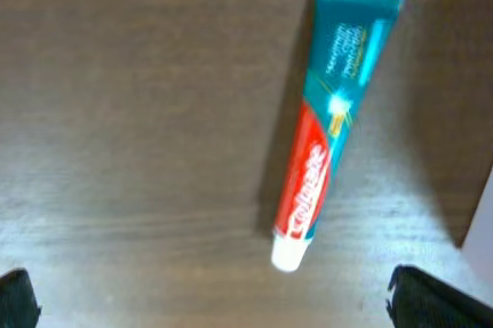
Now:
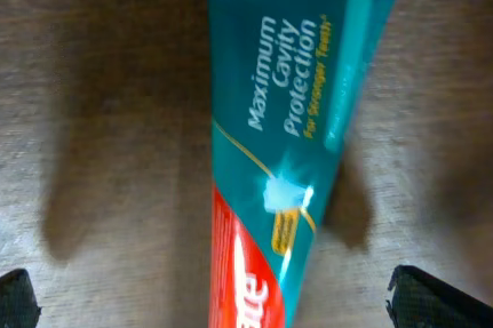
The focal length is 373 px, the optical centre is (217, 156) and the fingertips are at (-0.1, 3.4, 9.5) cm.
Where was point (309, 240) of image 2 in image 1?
[346, 131]
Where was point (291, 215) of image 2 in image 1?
[340, 116]
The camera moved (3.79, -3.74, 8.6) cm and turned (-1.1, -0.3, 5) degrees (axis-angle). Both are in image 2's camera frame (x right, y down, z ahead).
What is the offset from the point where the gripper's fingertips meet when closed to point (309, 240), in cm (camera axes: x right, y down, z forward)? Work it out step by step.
Same point in image 1: (346, 131)
Lens distortion: small
Without the rotation = (346, 131) rotated by (1.1, 0.3, -5) degrees = (345, 112)
Parallax in y = 112 - 240 = -128 px
Pixels from centre = 112 - 156 = -44 px
Depth = (focal length · move down - pixels from centre · move ahead) / parallax = (373 · (-3.74) - (-44) · 8.6) / (-128) = (-1395.02 - (-378.4)) / (-128) = -1016.62 / (-128) = 7.9 cm
Right of the camera = (x - centre x) · depth / focal length = (309 - 217) · 7.9 / 373 = 1.9 cm
Down from the camera = (y - centre y) · depth / focal length = (240 - 156) · 7.9 / 373 = 1.8 cm
Offset = (right, down, depth) - fingertips = (1.9, 1.8, 7.9) - (-0.1, 3.4, 9.5) = (2.0, -1.6, -1.6) cm
Is that point where the fingertips would close? no
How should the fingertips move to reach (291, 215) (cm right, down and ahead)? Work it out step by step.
Same point in image 1: (340, 116)
Lens distortion: small
Without the rotation = (340, 116) rotated by (1.1, 0.3, -5) degrees = (338, 98)
Parallax in y = 98 - 215 = -117 px
Pixels from centre = 98 - 156 = -58 px
Depth = (focal length · move down - pixels from centre · move ahead) / parallax = (373 · (-3.74) - (-58) · 8.6) / (-117) = (-1395.02 - (-498.8)) / (-117) = -896.22 / (-117) = 7.7 cm
Right of the camera = (x - centre x) · depth / focal length = (291 - 217) · 7.7 / 373 = 1.5 cm
Down from the camera = (y - centre y) · depth / focal length = (215 - 156) · 7.7 / 373 = 1.2 cm
Offset = (right, down, depth) - fingertips = (1.5, 1.2, 7.7) - (-0.1, 3.4, 9.5) = (1.6, -2.2, -1.8) cm
Is that point where the fingertips would close? no
